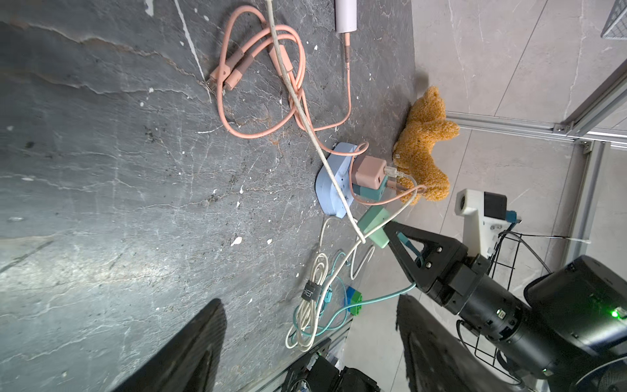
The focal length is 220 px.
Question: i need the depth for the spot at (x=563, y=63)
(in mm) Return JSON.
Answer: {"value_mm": 482}

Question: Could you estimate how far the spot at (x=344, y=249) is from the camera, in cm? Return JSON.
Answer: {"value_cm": 51.4}

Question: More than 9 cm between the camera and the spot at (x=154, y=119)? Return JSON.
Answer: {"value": true}

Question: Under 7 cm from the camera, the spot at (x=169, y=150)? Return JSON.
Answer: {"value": false}

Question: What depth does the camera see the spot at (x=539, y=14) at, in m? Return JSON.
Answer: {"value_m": 0.416}

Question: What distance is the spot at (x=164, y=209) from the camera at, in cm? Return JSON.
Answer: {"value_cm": 15.8}

